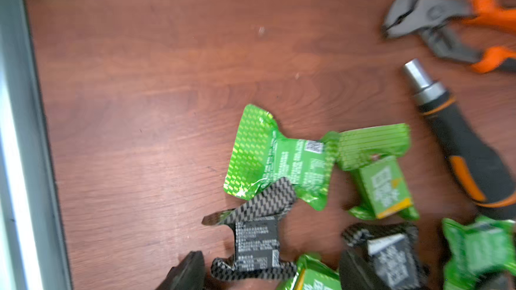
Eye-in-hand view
Prompt: In the wrist camera image, what side-to-side and up-down translation aligns the tool tip with the cookies at (275,160) in inches?
Response: Left by 0.0 inches and up by 0.5 inches.

Prompt: The gripper needs to line up with the screwdriver at (467,148); what side-to-side move does that take?
A. left by 6.1 inches B. right by 6.1 inches
Response: B. right by 6.1 inches

Prompt: 6 inches forward along the gripper axis — would that still leave it short of the cookies at (275,160)?
A. Yes B. No
Response: B. No

Prompt: The screwdriver at (467,148): how far in front of the fingers, along the direction the hand points?
A. 1.7 inches B. 3.2 inches
Response: B. 3.2 inches

